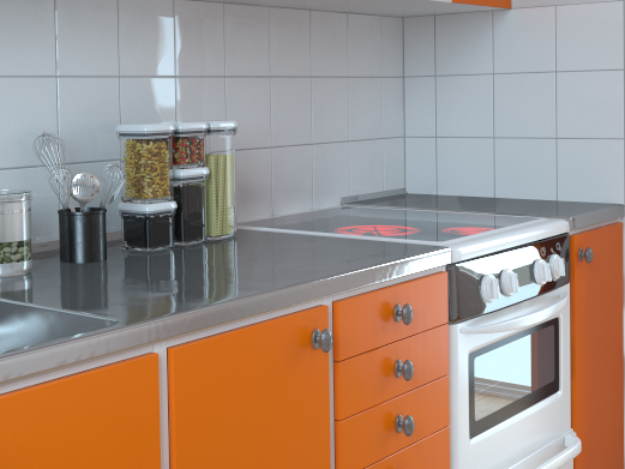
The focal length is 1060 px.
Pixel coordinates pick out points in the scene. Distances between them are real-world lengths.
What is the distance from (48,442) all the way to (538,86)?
2116 mm

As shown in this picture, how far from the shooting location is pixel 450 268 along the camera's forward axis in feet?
7.30

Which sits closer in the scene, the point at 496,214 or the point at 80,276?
the point at 80,276

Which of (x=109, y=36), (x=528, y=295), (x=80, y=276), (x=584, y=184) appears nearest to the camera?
(x=80, y=276)

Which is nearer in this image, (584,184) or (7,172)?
(7,172)

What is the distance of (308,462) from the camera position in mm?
1838

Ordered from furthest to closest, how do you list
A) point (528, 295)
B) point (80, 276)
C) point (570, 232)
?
1. point (570, 232)
2. point (528, 295)
3. point (80, 276)

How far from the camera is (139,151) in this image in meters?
2.13

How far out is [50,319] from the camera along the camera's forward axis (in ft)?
5.20

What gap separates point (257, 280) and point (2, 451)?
63 centimetres

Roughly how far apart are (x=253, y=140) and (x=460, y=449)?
93 centimetres

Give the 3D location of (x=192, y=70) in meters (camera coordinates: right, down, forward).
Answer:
(-0.29, -0.39, 2.53)

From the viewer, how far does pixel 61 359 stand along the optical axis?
136 centimetres

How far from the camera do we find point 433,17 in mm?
3258

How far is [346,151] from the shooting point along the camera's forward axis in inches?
122

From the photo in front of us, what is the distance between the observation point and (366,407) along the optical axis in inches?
77.9

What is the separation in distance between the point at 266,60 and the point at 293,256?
843mm

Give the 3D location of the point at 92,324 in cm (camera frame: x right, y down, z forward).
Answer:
(-32, 13, 153)

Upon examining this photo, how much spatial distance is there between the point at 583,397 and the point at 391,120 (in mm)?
989

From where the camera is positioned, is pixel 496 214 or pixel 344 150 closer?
pixel 496 214

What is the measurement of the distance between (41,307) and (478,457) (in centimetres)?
113

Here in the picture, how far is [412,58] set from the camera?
3.32 metres

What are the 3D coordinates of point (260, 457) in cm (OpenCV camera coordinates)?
(-8, 35, 173)
